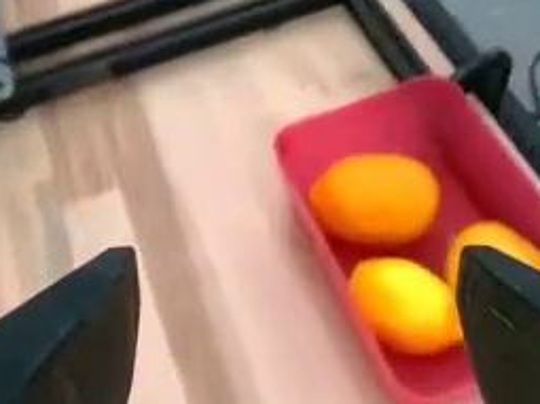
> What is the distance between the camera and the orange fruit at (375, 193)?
41.6 centimeters from the camera.
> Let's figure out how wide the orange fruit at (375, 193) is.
The orange fruit at (375, 193): about 5.5 centimeters.
